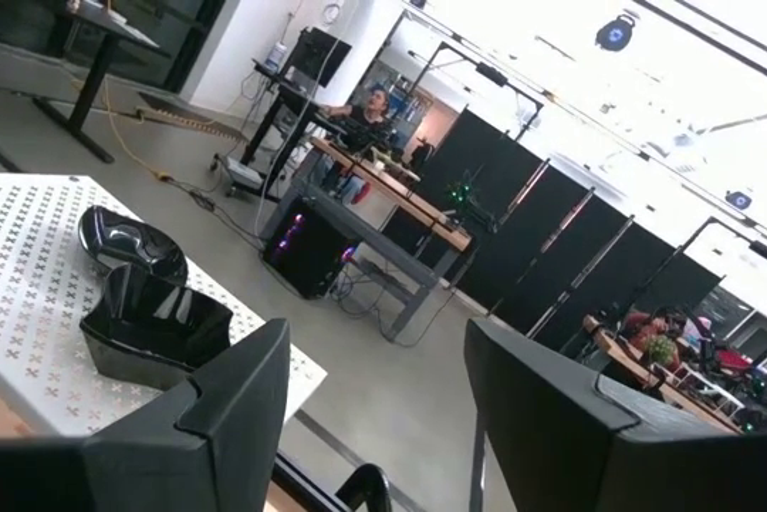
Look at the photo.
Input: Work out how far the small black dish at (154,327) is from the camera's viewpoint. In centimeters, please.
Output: It's about 32.9 cm away.
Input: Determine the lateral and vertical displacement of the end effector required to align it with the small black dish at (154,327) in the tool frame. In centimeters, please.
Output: It's 14.5 cm left and 10.8 cm down in the gripper's frame.
